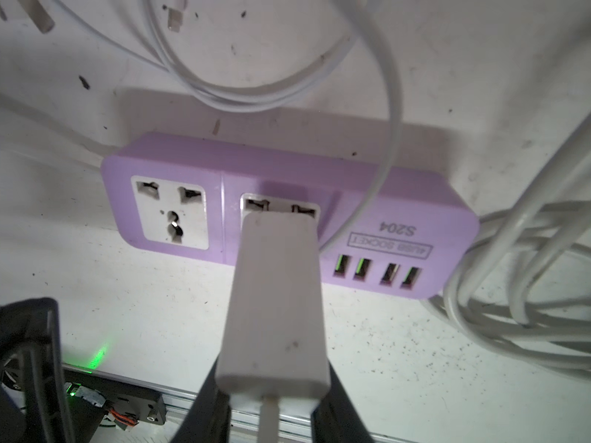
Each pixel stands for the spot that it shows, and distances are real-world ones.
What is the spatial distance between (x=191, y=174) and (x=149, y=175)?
19 millimetres

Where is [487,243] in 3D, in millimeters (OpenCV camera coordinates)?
(97, 10, 138)

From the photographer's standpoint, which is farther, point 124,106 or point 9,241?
point 9,241

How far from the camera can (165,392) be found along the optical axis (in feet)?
0.930

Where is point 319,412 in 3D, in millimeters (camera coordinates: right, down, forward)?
(6, 50, 71)

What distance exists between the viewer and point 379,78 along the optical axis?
0.342 feet

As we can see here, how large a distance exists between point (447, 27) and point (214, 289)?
18.3cm

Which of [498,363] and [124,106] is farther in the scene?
[498,363]

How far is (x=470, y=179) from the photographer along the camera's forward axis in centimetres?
12.5

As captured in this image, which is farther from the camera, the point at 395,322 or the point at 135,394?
the point at 135,394

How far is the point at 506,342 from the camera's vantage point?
0.537 feet

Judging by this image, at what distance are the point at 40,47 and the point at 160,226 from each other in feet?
0.309

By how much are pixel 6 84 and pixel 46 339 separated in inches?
4.87

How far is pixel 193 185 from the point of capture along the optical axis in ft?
0.333

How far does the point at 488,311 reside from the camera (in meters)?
0.172

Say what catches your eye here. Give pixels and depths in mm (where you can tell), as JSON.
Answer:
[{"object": "white plug", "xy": [275, 292]}, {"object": "purple strip", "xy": [398, 192], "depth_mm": 103}]

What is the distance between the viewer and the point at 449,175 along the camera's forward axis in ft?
0.407

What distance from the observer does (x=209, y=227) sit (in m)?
0.113
